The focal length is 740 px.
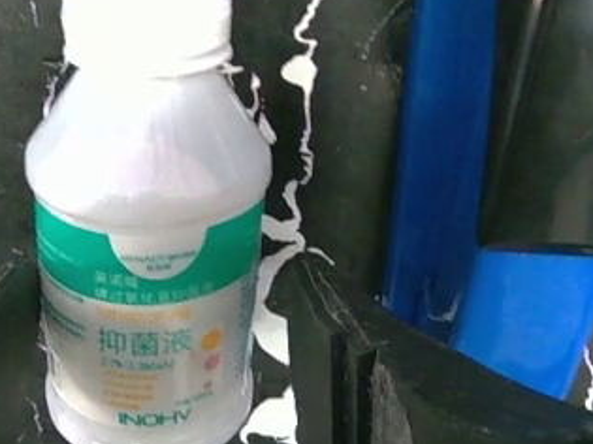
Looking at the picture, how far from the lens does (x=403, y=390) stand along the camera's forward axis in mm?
83

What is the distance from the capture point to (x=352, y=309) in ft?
0.373

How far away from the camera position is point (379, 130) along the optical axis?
6.41 inches

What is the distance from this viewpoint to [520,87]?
10.1 cm

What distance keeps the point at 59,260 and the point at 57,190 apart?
0.014 m

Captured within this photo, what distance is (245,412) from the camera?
0.163 m

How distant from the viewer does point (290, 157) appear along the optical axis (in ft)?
0.543

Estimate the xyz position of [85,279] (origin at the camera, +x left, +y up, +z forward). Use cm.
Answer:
(3.7, -1.0, 12.8)

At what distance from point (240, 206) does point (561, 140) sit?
0.175ft

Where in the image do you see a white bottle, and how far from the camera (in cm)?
(145, 279), 12.7 cm

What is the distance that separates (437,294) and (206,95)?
68 mm

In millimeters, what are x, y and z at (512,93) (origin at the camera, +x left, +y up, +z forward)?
(-29, 17, 102)

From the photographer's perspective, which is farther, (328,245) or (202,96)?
(328,245)

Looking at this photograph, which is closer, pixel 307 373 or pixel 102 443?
pixel 307 373

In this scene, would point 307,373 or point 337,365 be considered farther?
point 307,373

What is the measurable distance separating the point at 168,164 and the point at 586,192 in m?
0.063

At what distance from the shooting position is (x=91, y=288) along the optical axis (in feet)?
0.421

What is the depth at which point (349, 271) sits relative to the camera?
0.180 metres
